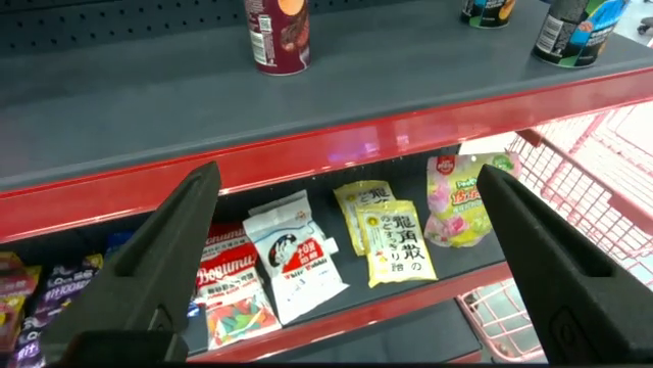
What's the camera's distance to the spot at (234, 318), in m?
Around 0.590 m.
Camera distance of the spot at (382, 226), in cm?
Around 70.5 cm.
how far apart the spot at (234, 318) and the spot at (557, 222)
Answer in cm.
Around 58.6 cm.
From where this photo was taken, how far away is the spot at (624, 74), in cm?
Around 37.0 cm.
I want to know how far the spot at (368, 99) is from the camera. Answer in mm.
Around 333 mm.
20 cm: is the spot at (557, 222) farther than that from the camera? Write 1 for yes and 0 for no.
0
